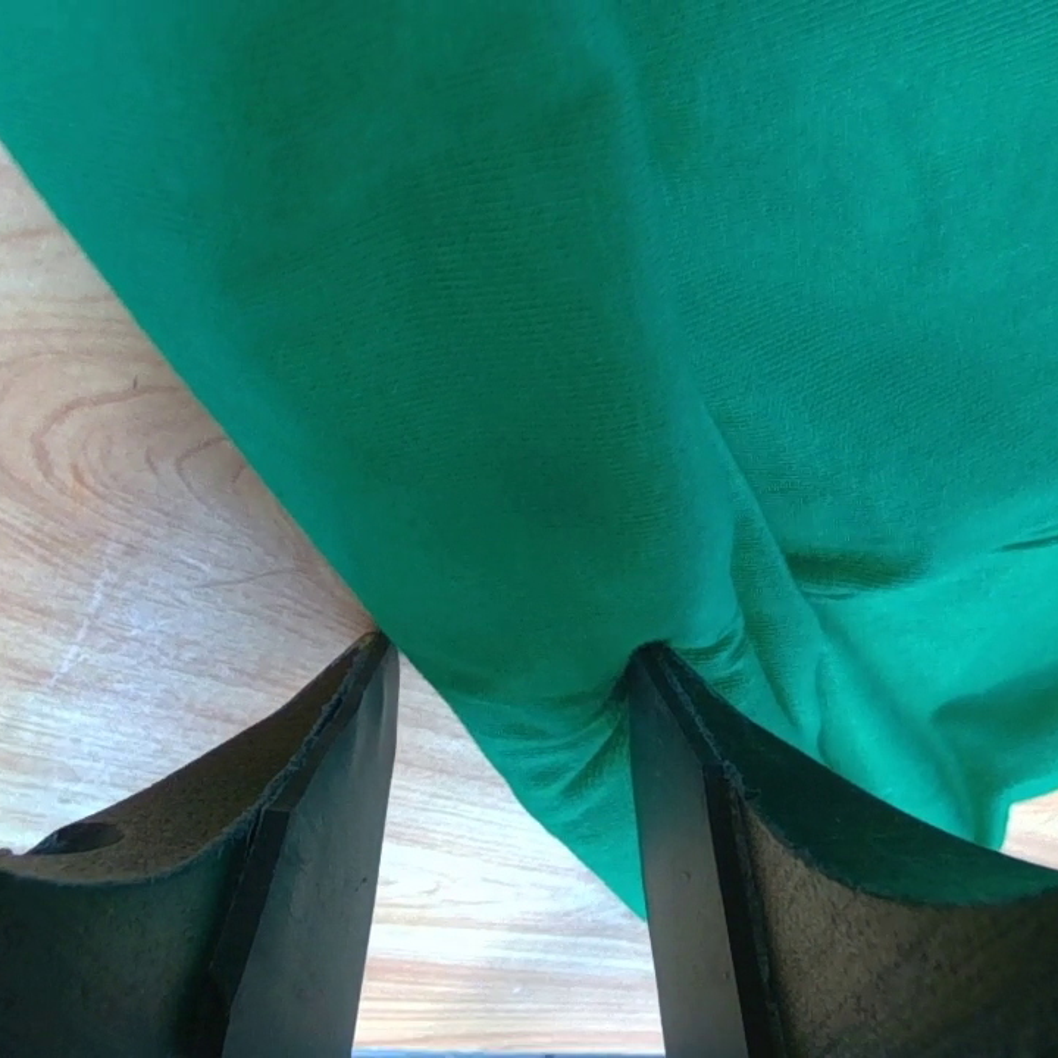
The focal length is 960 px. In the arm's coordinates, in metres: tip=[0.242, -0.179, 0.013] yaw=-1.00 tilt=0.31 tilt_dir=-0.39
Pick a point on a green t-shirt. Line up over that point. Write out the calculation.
Green t-shirt: at (801, 288)
Going straight down, the gripper lands at: (512, 659)
Offset right in the picture ~ 0.040 m
Offset up in the picture ~ 0.055 m
Picture right, in the arm's axes = (cos(yaw), sin(yaw)) = (cos(-1.00), sin(-1.00)) = (0.540, -0.841)
Picture up, in the arm's axes = (-sin(yaw), cos(yaw)) = (0.841, 0.540)
Move = offset right * picture right + offset up * picture up = 0.040 * (0.540, -0.841) + 0.055 * (0.841, 0.540) = (0.068, -0.004) m
Goal = tip + move = (0.242, -0.179) + (0.068, -0.004) = (0.310, -0.183) m
Distance to move = sqrt(0.068**2 + (-0.004)**2) = 0.068 m
Lined up to begin with (within 0.02 m)? 0.068 >= 0.02, so no
